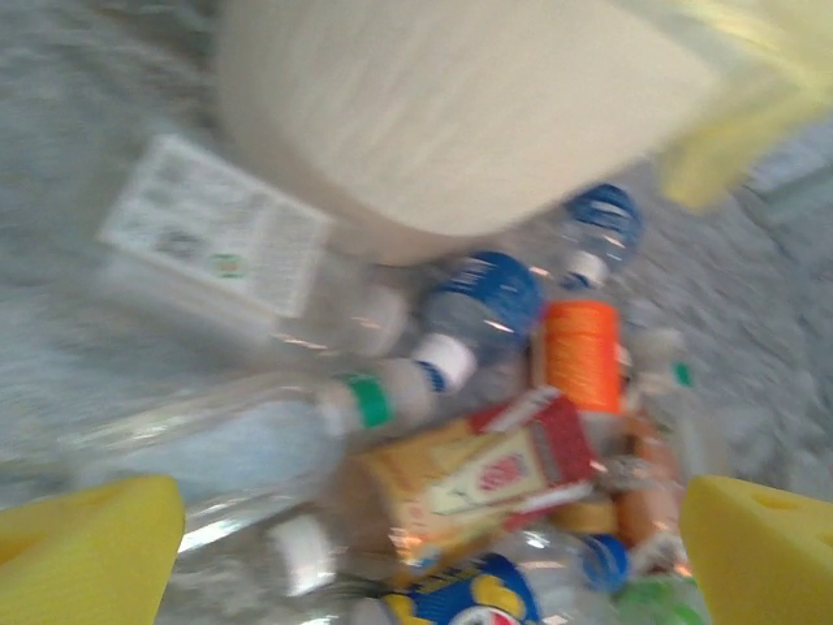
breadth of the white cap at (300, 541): 0.9 inches
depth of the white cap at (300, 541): 8.6 inches
